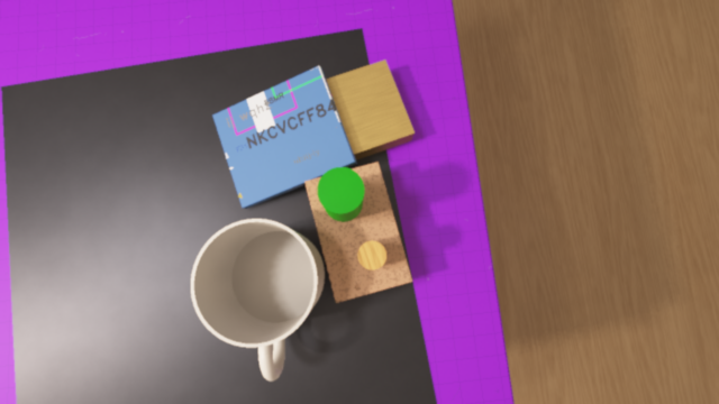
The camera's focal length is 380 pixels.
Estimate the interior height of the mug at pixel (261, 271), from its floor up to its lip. around 0.080 meters
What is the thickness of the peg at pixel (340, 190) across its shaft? around 0.033 meters
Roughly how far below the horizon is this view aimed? around 82 degrees
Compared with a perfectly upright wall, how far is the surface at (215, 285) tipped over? around 1 degree
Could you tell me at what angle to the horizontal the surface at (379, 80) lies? around 0 degrees
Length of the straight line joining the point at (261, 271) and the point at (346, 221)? around 0.098 meters
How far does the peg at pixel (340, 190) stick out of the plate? around 0.062 meters
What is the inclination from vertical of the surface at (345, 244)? around 90 degrees
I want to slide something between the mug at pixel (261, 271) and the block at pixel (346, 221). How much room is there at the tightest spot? around 0.005 meters
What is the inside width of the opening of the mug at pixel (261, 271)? around 0.086 meters
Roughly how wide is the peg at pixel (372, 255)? around 0.022 meters
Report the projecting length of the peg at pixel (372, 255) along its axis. around 0.035 meters
